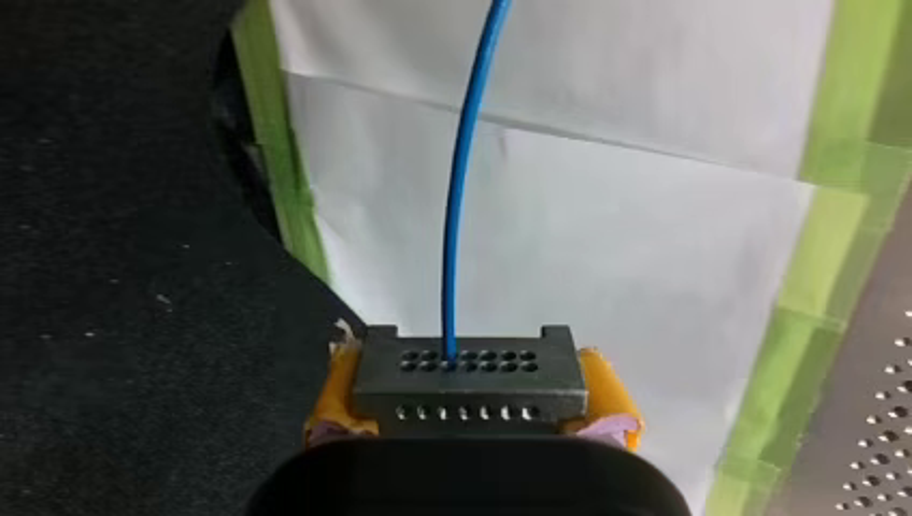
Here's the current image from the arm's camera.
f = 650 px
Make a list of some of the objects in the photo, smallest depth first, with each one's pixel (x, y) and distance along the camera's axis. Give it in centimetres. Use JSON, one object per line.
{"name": "green masking tape", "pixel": [857, 153], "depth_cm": 33.4}
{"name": "white paper sheet", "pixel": [732, 82], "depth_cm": 34.7}
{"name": "perforated metal plate", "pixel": [855, 459], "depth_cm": 41.8}
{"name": "white paper sheet", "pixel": [672, 267], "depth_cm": 42.2}
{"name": "green masking tape", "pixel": [254, 39], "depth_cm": 51.3}

